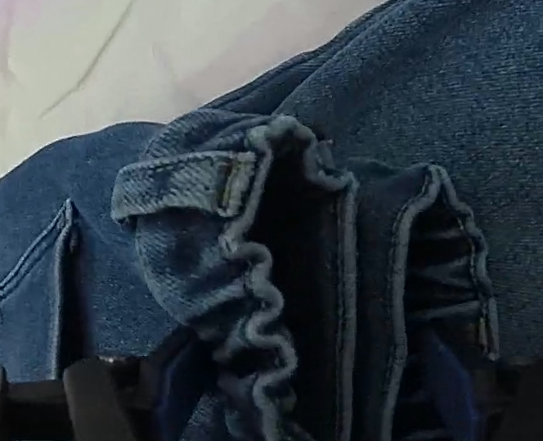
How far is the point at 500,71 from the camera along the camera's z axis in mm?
173

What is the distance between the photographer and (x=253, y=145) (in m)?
0.118

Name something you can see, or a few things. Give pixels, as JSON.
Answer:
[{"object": "elastic waistband", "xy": [269, 290]}]

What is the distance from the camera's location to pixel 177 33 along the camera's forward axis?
0.346 metres

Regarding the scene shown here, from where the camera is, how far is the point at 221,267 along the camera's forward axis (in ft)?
0.378

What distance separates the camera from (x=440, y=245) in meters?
0.141

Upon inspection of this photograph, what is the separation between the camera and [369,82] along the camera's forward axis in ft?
0.577

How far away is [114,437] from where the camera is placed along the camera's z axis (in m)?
0.075

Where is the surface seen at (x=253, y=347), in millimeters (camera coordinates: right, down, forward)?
(-3, 23, 111)

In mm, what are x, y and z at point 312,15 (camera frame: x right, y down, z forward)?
(18, -93, 272)

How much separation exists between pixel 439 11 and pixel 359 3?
9.0 cm

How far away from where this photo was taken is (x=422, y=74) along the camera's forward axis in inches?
6.84
